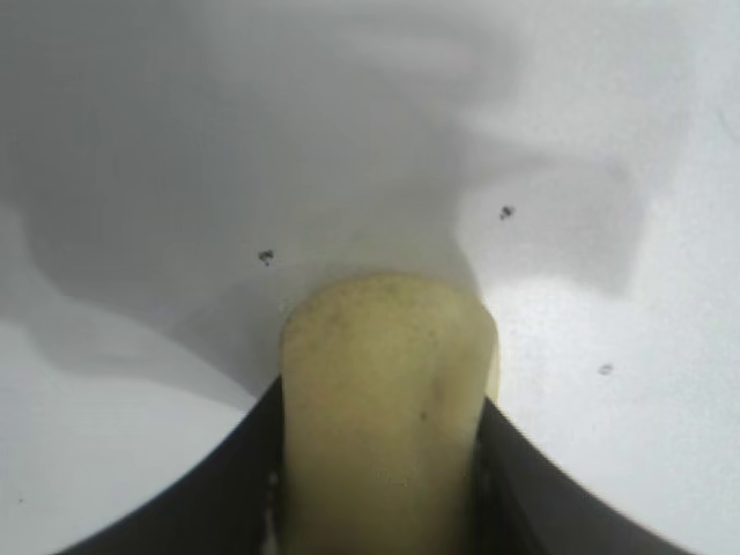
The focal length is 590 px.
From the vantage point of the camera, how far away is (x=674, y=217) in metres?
0.125

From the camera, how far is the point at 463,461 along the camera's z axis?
10.1cm

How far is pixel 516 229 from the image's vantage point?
12.5 centimetres

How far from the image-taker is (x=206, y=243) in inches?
4.92

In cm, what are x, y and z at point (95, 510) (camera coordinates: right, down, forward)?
(-7.1, 6.3, 15.2)

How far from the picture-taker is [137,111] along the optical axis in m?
0.115

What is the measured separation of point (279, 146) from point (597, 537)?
8.6 centimetres

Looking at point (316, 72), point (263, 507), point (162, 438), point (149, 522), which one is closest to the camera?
point (149, 522)

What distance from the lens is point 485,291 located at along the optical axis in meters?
0.130

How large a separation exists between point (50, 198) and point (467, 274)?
87 millimetres

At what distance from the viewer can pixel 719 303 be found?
0.437ft

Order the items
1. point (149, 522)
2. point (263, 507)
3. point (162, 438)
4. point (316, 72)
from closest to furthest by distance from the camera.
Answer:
point (149, 522) → point (263, 507) → point (316, 72) → point (162, 438)

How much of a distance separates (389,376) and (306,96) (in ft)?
0.181

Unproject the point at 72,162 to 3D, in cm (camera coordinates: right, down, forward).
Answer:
(-6.0, -2.0, 11.8)

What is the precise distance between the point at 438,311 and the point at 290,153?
0.142 feet

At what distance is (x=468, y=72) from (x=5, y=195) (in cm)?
9.5

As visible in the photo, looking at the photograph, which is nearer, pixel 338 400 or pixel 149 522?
pixel 149 522

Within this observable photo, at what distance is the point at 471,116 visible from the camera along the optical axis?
0.381ft

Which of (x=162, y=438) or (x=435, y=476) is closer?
(x=435, y=476)

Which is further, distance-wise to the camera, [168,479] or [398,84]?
[168,479]

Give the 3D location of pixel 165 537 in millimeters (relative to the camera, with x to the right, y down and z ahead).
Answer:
(-23, 30, 65)

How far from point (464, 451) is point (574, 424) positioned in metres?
0.055

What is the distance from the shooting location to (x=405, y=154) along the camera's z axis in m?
0.119
